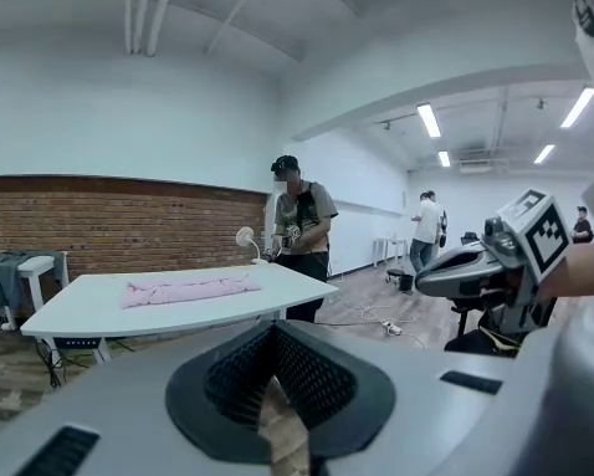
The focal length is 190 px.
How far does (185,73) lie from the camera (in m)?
1.364

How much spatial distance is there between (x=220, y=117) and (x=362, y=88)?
4.863ft

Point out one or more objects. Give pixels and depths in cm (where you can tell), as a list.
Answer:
- tabletop [85, 313]
- garment [189, 288]: 73.9 cm

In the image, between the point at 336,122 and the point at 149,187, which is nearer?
the point at 149,187

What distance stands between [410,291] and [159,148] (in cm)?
387.0

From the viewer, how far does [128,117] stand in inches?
43.29

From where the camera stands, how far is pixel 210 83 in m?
1.575

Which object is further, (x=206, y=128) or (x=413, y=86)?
(x=206, y=128)

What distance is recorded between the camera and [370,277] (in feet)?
11.882

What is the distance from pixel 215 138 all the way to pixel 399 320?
290.9 centimetres

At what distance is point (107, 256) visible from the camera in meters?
1.210

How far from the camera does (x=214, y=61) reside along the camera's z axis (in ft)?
5.054

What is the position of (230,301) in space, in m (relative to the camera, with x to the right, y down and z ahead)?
(-0.252, 0.249, 0.677)

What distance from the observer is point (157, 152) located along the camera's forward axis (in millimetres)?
1353

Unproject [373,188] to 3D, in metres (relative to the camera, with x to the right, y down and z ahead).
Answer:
(1.719, -1.090, 4.018)

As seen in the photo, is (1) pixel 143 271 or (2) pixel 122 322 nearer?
(2) pixel 122 322

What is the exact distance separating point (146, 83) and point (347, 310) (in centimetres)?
337.2

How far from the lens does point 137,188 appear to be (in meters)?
1.357
